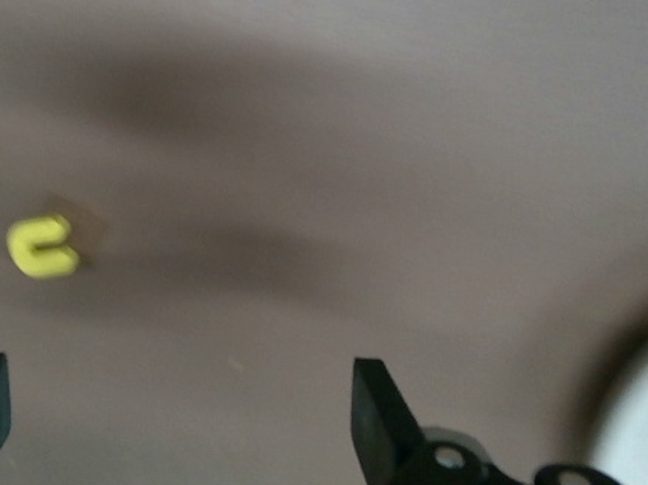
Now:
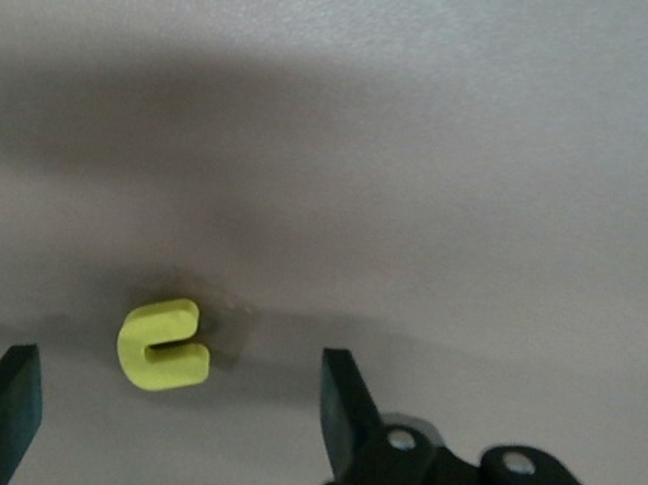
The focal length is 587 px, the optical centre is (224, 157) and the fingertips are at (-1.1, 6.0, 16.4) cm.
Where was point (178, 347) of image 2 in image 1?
[54, 249]
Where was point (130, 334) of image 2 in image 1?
[18, 236]
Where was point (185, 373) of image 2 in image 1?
[58, 268]
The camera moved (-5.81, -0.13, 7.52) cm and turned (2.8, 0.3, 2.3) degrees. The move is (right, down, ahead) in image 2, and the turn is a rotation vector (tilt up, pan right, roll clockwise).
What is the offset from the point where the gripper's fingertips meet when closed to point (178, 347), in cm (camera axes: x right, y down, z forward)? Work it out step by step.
Same point in image 1: (54, 249)
Lens distortion: small
Corrected for the turn = (54, 249) rotated by (-2.8, -0.3, -2.3) degrees = (54, 286)
Shift in x = 54 − 178 = -124 px
Pixels from centre = 54 − 224 = -170 px
Depth = (focal length × move right − pixels from centre × move ahead) / shift = (587 × (-5.81) − (-170) × 7.52) / (-124) = (-3410.47 − (-1278.4)) / (-124) = -2132.07 / (-124) = 17.2 cm
Right of the camera = (x − centre x) × depth / focal length = (178 − 224) × 17.2 / 587 = -1.3 cm
Down from the camera = (y − centre y) × depth / focal length = (347 − 157) × 17.2 / 587 = 5.6 cm
Offset = (right, down, depth) − fingertips = (-1.3, 5.6, 17.2) − (-1.1, 6.0, 16.4) = (-0.2, -0.4, 0.8) cm
If I closed now, would that point be between the fingertips? maybe
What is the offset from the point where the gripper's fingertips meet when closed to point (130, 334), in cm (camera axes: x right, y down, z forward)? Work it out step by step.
Same point in image 1: (18, 236)
Lens distortion: small
Corrected for the turn = (18, 236) rotated by (-2.8, -0.3, -2.3) degrees = (17, 274)
Shift in x = 17 − 130 = -113 px
Pixels from centre = 17 − 224 = -207 px
Depth = (focal length × move right − pixels from centre × move ahead) / shift = (587 × (-5.81) − (-207) × 7.52) / (-113) = (-3410.47 − (-1556.64)) / (-113) = -1853.83 / (-113) = 16.4 cm
Right of the camera = (x − centre x) × depth / focal length = (130 − 224) × 16.4 / 587 = -2.6 cm
Down from the camera = (y − centre y) × depth / focal length = (334 − 157) × 16.4 / 587 = 4.9 cm
Offset = (right, down, depth) − fingertips = (-2.6, 4.9, 16.4) − (-1.1, 6.0, 16.4) = (-1.5, -1.1, 0.0) cm
If I closed now, would that point be between the fingertips? maybe
